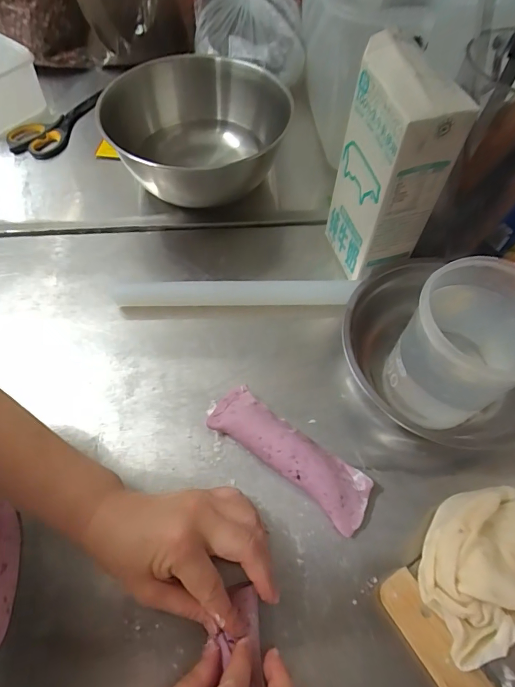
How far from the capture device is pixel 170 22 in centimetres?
62.3

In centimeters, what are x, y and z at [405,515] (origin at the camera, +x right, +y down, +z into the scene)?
(12.6, 14.6, 34.9)

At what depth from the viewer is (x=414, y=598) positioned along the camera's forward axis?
0.989 feet

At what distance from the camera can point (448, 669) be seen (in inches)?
11.01

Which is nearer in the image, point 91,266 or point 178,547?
point 178,547

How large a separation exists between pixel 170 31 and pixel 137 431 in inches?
24.42

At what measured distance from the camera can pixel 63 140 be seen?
0.591 meters

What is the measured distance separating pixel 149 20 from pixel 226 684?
31.23 inches

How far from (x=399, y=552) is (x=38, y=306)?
0.429 meters

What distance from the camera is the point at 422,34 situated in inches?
14.26

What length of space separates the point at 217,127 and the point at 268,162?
140 millimetres

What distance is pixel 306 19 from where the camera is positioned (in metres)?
0.599

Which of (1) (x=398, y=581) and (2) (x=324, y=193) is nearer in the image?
(1) (x=398, y=581)

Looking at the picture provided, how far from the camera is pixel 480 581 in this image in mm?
280

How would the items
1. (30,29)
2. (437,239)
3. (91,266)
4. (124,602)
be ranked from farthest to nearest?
(30,29)
(91,266)
(437,239)
(124,602)

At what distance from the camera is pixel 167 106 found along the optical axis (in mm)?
533

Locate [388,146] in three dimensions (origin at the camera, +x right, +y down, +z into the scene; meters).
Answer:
(0.102, -0.152, 0.316)

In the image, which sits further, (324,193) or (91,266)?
(324,193)

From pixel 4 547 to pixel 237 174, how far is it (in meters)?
0.407

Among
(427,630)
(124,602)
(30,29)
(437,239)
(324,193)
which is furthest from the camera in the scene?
(30,29)

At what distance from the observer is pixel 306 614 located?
307 mm

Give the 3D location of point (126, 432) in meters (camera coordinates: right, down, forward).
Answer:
(-0.121, 0.082, 0.377)
